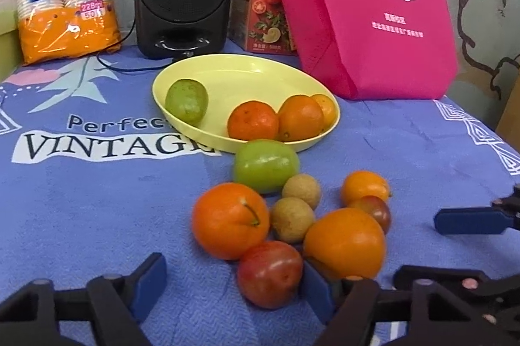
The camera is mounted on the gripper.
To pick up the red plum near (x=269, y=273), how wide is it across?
2.9 centimeters.
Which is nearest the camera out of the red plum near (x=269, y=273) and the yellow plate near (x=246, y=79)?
The red plum.
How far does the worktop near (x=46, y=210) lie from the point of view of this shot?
18.0 centimeters.
